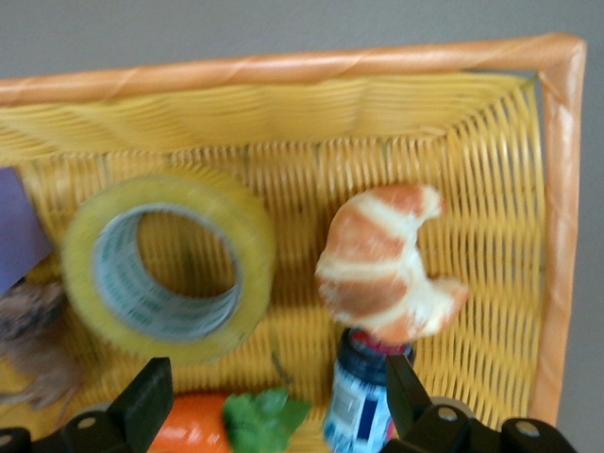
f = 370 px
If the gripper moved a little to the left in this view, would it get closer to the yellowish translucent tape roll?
yes
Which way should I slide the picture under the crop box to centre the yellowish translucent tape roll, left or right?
right
